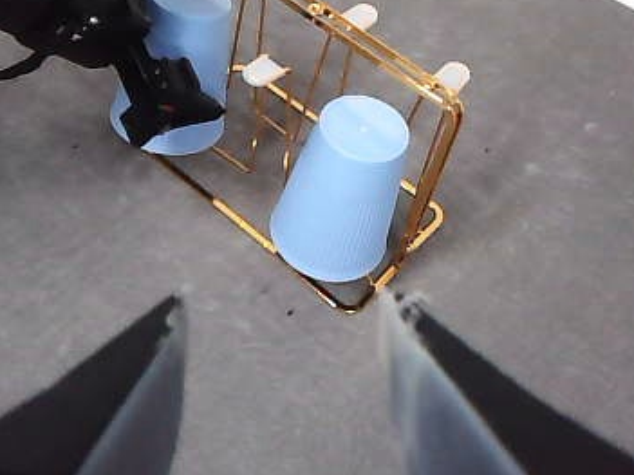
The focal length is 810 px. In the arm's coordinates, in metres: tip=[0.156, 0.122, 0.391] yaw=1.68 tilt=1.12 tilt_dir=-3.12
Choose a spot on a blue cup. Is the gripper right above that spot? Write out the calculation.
Blue cup: at (331, 215)
Spot straight below the gripper: below the picture
Offset right in the picture ~ 0.068 m
Offset up in the picture ~ 0.237 m
Picture right, in the arm's axes = (cos(yaw), sin(yaw)) = (cos(1.68), sin(1.68)) = (-0.109, 0.994)
Picture up, in the arm's axes = (-sin(yaw), cos(yaw)) = (-0.994, -0.109)
Move = offset right * picture right + offset up * picture up = 0.068 * (-0.109, 0.994) + 0.237 * (-0.994, -0.109) = (-0.243, 0.042) m
New position = tip + move = (0.156, 0.122) + (-0.243, 0.042) = (-0.087, 0.164) m
Distance to move = sqrt((-0.243)**2 + 0.042**2) = 0.247 m
Lined up (within 0.02 m)? 0.247 >= 0.02, so no
